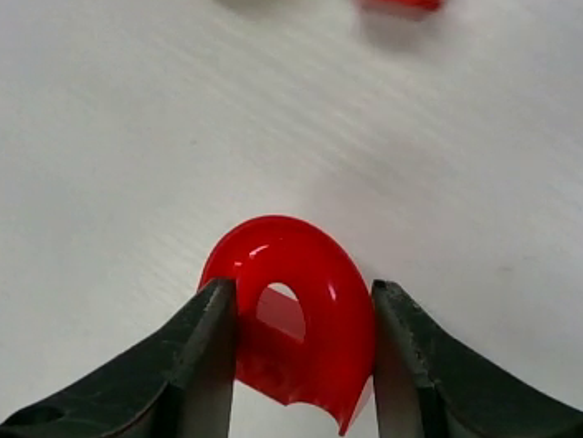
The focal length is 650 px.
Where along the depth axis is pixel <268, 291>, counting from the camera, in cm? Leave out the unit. 14.8
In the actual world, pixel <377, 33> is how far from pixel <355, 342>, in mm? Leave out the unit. 92
